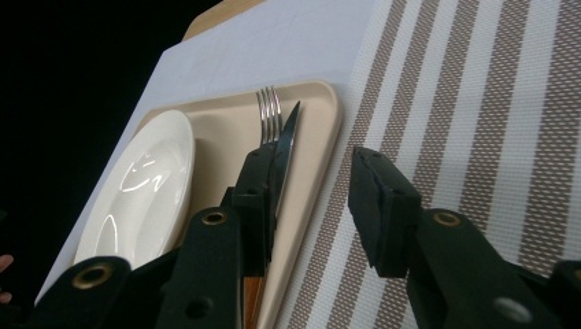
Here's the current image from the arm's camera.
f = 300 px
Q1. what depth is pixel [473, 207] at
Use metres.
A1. 0.122 metres.

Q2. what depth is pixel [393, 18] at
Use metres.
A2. 0.197 metres.

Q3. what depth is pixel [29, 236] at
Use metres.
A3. 0.520 metres.

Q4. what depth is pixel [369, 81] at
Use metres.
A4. 0.189 metres.

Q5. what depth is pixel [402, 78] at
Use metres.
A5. 0.173 metres.

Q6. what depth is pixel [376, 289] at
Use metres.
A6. 0.134 metres.

